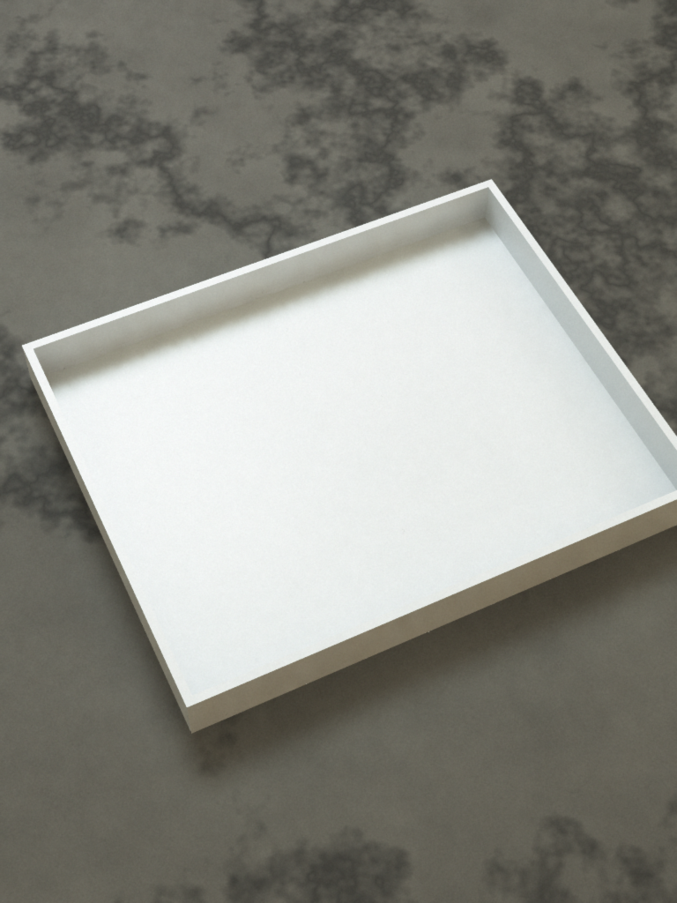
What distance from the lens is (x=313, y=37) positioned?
2.588 feet

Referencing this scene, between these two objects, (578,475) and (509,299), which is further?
(509,299)

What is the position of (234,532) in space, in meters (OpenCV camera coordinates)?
(-0.042, 0.032, 0.623)

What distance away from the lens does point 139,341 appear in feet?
2.22

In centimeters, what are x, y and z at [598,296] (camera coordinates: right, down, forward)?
(11.7, -6.9, 69.5)

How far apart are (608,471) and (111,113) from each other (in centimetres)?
30.5

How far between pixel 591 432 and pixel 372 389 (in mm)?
94

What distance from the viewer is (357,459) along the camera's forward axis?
642 mm

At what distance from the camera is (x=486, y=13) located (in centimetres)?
80.0

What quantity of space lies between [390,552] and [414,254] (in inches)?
6.16

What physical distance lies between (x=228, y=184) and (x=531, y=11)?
0.20 m

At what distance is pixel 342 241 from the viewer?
26.94 inches

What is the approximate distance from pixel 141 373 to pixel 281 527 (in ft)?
0.32

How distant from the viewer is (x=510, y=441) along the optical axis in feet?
2.13

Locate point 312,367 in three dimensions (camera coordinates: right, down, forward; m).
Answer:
(-0.011, -0.036, 0.669)

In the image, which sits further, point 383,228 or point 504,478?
point 383,228

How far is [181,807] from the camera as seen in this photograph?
1.843 feet

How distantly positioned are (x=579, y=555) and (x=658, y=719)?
2.76 inches

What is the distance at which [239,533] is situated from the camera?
2.042 ft

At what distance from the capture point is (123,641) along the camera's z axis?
1.965 feet
